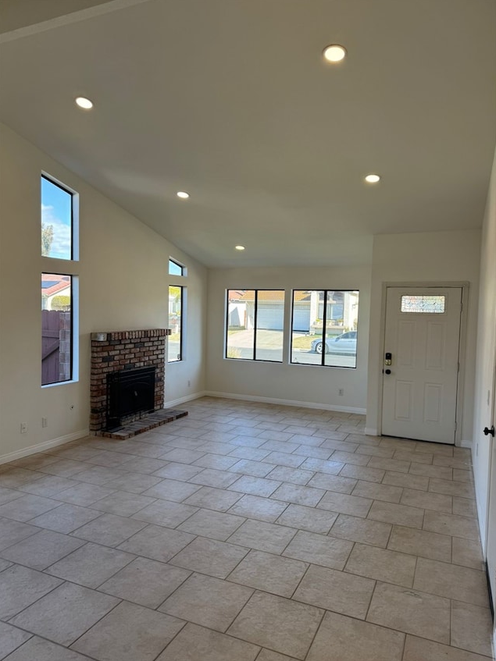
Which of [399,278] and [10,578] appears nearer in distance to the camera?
[10,578]

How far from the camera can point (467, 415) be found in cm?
526

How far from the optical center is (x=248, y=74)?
304 centimetres

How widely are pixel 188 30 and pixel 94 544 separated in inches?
136

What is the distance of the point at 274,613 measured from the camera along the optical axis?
235 centimetres

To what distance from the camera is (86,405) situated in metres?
5.45

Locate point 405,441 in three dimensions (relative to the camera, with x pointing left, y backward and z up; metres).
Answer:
(-2.00, -5.51, -1.40)

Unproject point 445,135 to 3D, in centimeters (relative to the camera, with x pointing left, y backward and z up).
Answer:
(-156, -342, 154)

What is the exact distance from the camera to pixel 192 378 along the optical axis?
777 cm

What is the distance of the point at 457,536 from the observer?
320 centimetres

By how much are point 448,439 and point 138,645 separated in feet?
14.6

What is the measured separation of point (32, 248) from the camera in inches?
182

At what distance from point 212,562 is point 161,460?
197 centimetres

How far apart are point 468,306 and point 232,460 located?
3334 mm

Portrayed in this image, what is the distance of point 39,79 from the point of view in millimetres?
3502

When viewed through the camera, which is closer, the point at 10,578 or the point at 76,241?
the point at 10,578

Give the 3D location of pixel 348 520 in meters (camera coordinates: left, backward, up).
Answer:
(-0.79, -3.40, -1.49)

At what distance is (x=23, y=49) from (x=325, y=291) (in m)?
5.12

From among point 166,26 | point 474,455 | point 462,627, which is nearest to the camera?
point 462,627

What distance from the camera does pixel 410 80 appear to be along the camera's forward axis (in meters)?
2.86

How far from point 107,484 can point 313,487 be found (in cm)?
190

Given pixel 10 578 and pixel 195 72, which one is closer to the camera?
pixel 10 578

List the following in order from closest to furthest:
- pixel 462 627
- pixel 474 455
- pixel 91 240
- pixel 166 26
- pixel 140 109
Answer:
pixel 462 627 → pixel 166 26 → pixel 140 109 → pixel 474 455 → pixel 91 240
